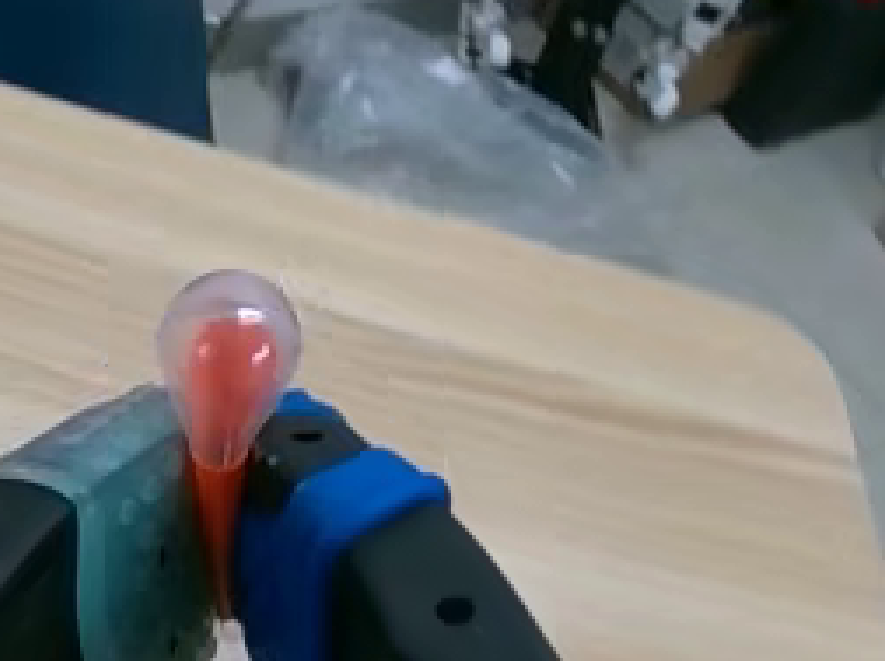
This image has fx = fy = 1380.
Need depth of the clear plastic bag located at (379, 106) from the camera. approx. 1.636 m
